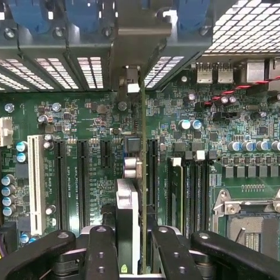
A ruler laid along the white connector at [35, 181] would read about 0.085m.
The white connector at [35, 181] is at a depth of 0.194m.
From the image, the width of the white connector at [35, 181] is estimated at 0.013m.
